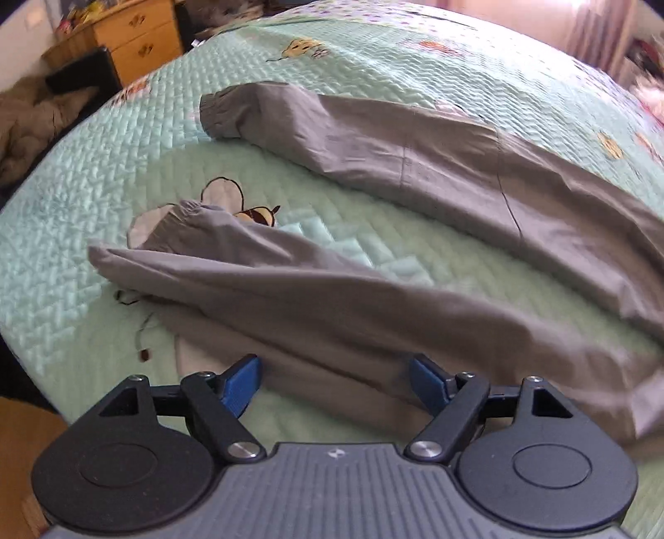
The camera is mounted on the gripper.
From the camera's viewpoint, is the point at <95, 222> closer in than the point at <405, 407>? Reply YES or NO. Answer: NO
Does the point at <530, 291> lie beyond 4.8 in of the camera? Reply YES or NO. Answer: YES
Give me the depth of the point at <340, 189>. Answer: I'd say 9.7 in.
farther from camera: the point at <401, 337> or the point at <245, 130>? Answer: Probably the point at <245, 130>.
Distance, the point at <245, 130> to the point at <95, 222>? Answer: Close to 7.0 in.
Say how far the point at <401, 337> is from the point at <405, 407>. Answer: Just about 1.5 in.
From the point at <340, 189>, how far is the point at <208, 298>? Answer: Estimated: 5.5 in.
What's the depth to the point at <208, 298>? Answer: Somewhere near 6.7 in.
